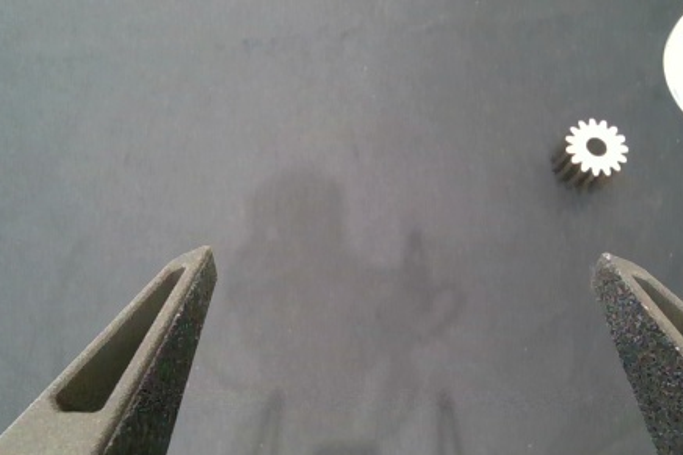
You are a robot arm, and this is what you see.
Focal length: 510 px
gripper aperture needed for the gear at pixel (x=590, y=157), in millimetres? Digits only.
42
